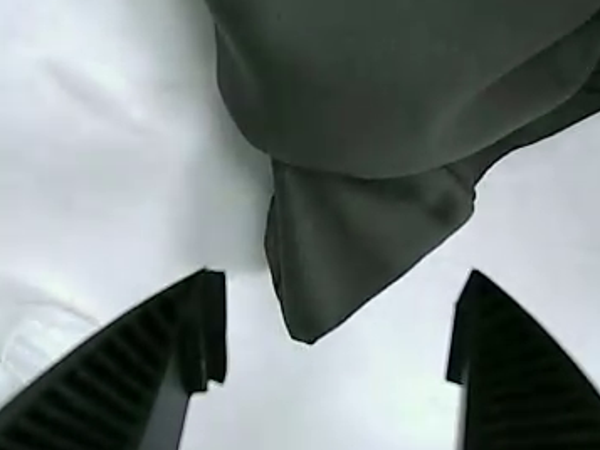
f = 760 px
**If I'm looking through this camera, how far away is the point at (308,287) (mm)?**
196

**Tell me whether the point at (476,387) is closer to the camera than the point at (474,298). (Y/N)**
Y.

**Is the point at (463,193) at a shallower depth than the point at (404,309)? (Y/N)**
Y.

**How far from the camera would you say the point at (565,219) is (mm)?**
212

